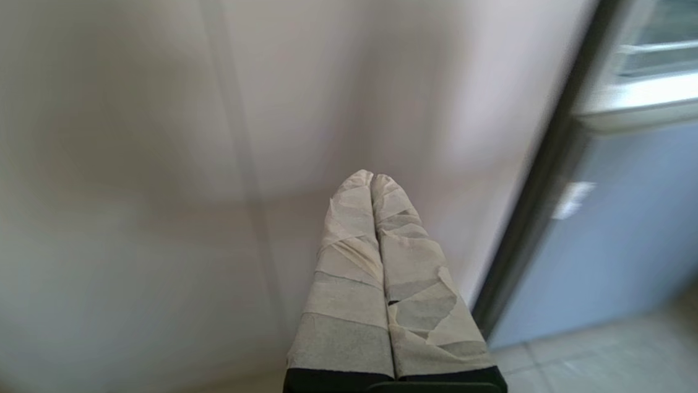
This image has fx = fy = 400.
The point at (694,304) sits 52.8 inches from the camera.
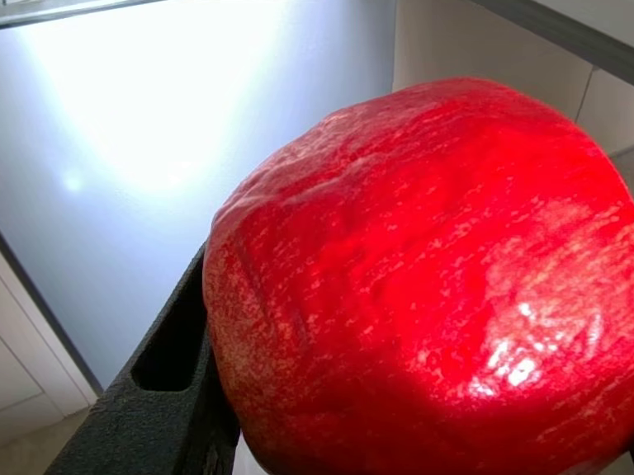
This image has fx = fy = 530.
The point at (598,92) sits 51.6 inches from the camera.
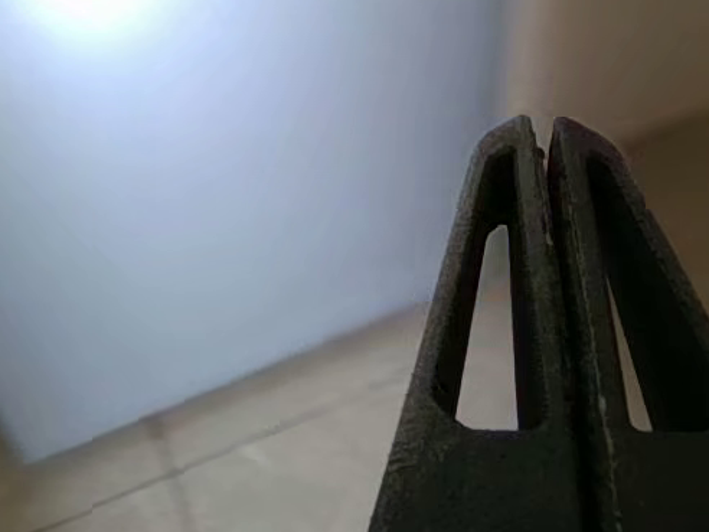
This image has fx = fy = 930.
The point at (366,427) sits 45.5 inches from the camera.
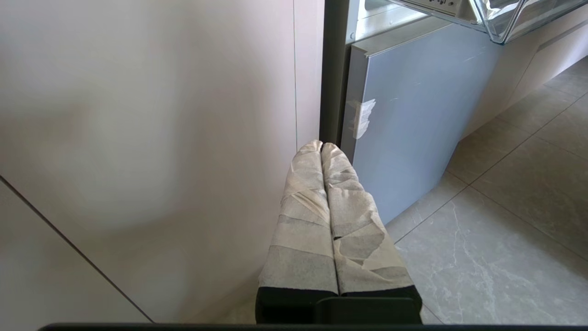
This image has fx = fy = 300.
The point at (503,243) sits 44.3 inches from the camera.
